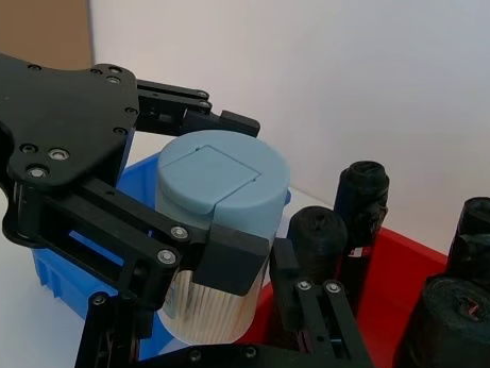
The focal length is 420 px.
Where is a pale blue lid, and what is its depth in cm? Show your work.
Pixel: (224, 178)
Opposite edges: (159, 169), (286, 192)
Apparent size = √((286 - 159)² + (192 - 169)²) = 129 px
Real size ≈ 4.4 cm
Depth = focal length × real size / apparent size = 420 × 4.4 / 129 = 14.3 cm
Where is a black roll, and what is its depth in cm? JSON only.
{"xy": [466, 327], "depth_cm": 20.4}
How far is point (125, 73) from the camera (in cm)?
18.0
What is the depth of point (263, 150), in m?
0.152
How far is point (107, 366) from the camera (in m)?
0.116
